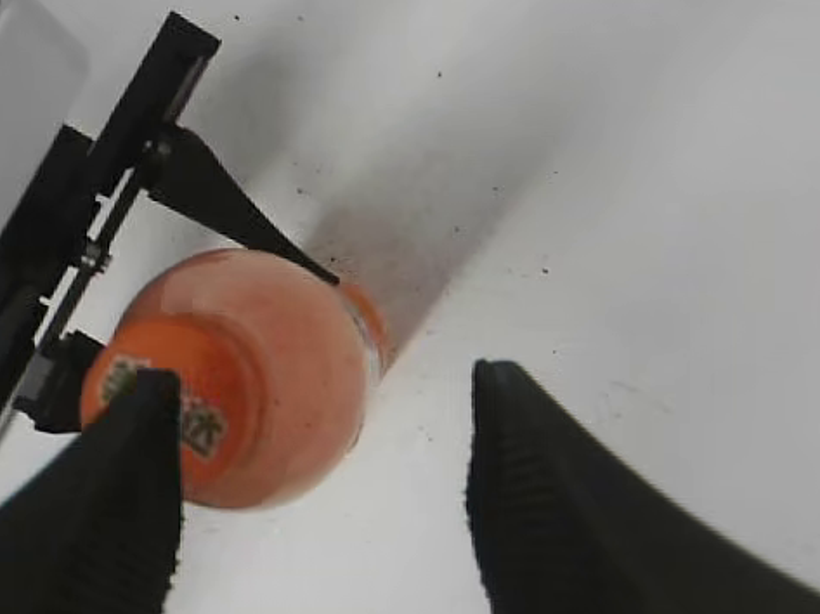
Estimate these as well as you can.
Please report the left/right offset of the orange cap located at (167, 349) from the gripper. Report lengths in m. left: 0.026 m
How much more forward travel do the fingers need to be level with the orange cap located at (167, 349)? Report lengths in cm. around 2.3 cm
